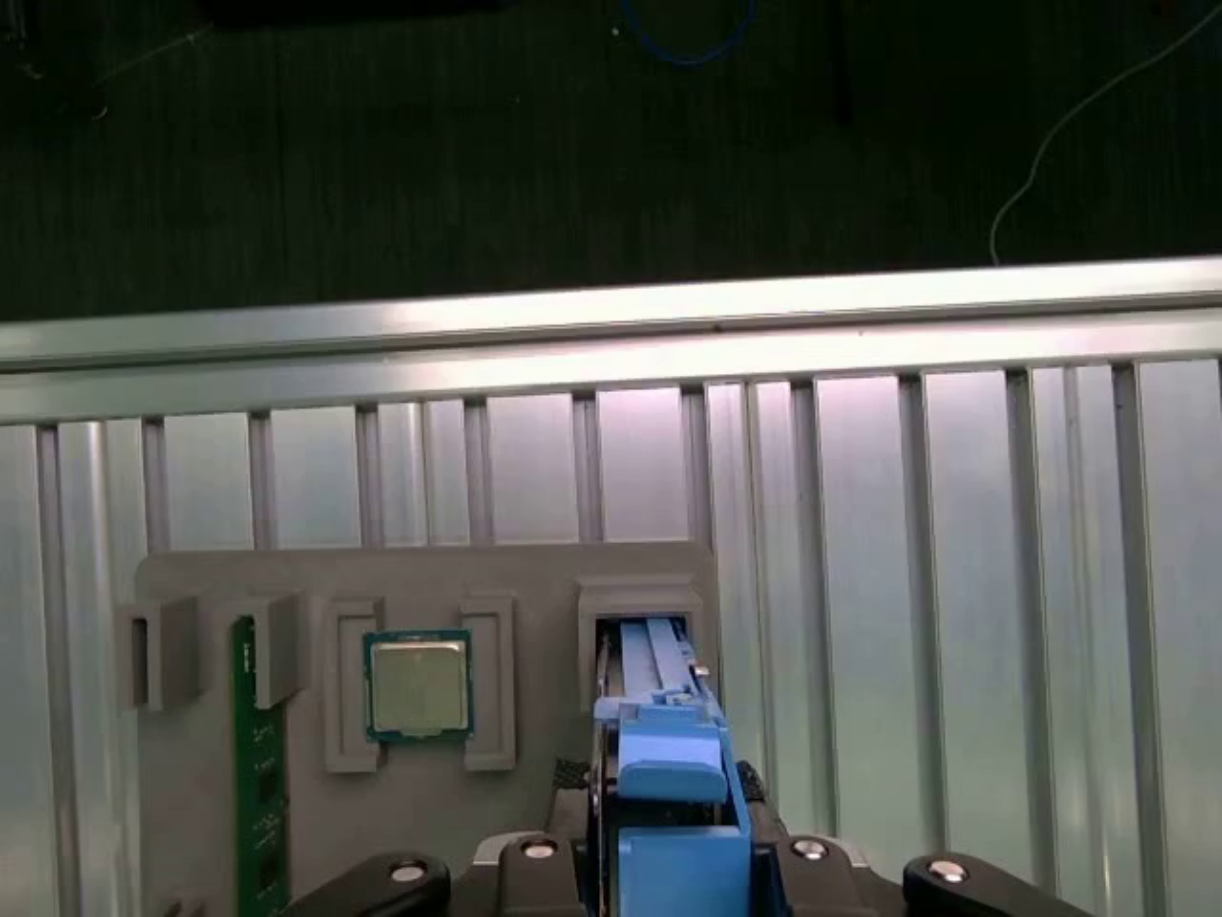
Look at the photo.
**The processor chip at (417, 684): how wide (meters)? Round it. Number only. It may not be in the frame, in which case answer "none".**
0.03

**Find a green memory stick. Give the pixel, then the depth in meters. It may not be in the frame, in which case answer "none".**
(245, 767), 0.24 metres

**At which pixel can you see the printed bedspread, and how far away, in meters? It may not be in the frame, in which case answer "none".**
none

